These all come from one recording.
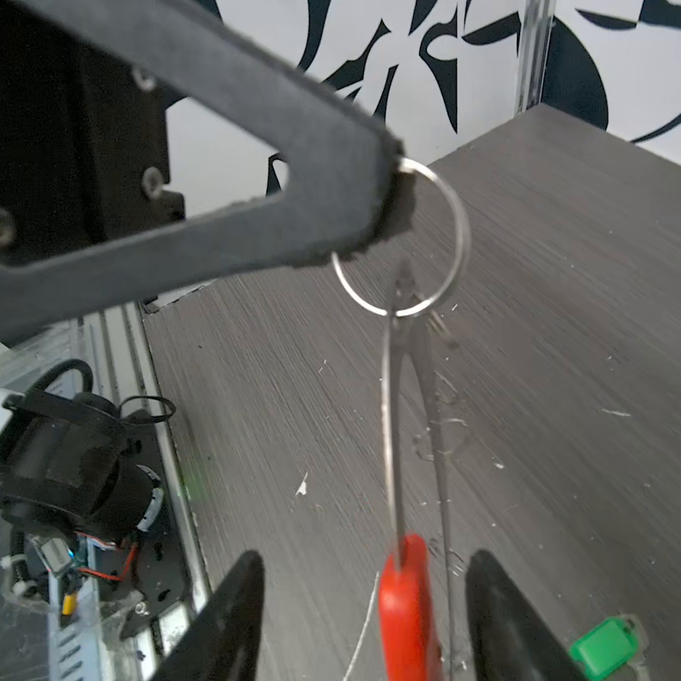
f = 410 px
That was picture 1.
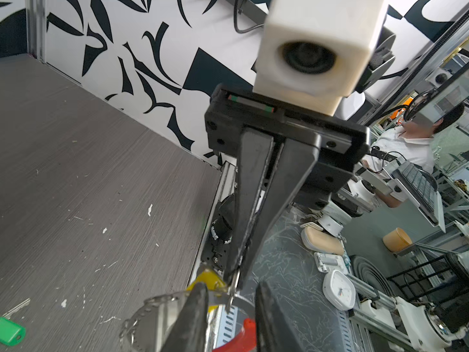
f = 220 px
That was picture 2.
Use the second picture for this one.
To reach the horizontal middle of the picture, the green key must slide right.
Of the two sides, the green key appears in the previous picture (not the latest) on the right.
